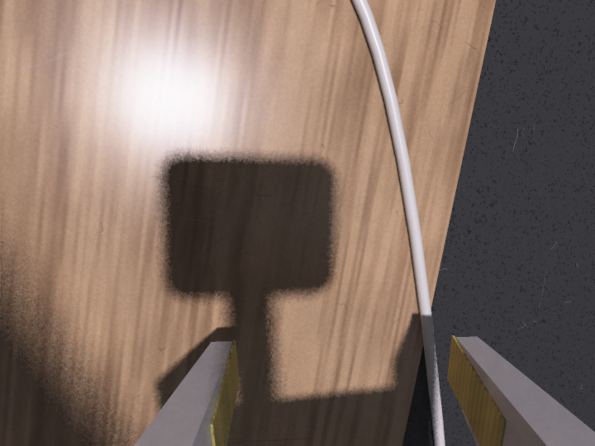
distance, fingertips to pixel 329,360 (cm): 3
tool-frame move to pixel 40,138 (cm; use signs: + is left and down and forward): (+9, -6, +2)
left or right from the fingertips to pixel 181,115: left
